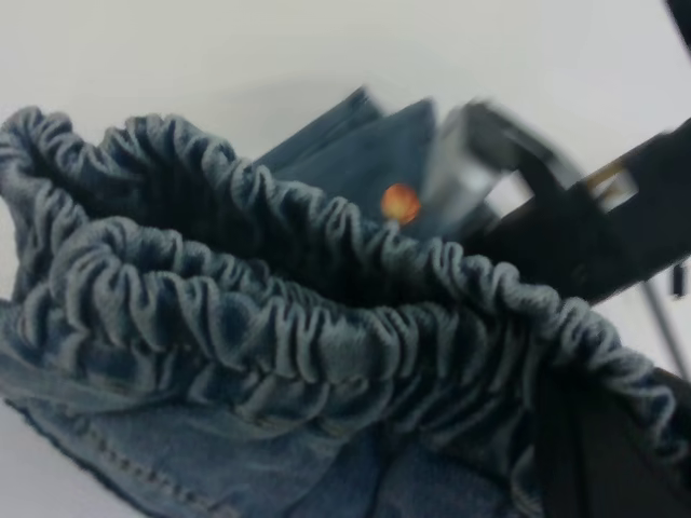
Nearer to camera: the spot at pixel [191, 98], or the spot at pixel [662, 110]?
the spot at pixel [191, 98]
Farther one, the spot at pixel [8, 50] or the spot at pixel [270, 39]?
the spot at pixel [270, 39]
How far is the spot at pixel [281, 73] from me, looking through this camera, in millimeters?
416 mm
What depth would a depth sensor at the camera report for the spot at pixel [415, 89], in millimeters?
456 mm
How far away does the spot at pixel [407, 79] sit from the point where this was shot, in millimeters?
456 mm
